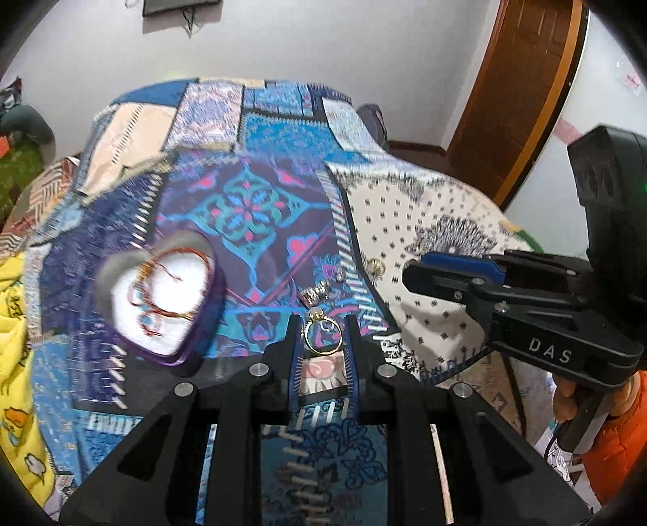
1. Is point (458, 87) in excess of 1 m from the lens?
Yes.
